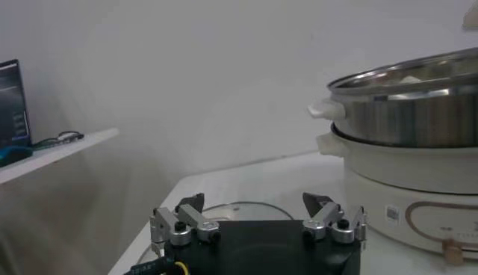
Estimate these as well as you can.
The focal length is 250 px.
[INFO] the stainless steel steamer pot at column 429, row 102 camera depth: 24 centimetres.
